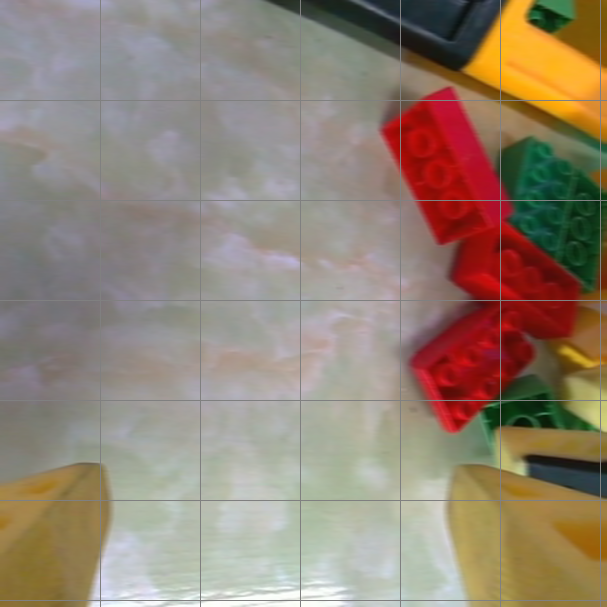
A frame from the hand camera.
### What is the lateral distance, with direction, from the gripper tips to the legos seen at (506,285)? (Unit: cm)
10.8 cm to the right

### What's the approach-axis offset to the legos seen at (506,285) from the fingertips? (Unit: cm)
Approximately 14.3 cm

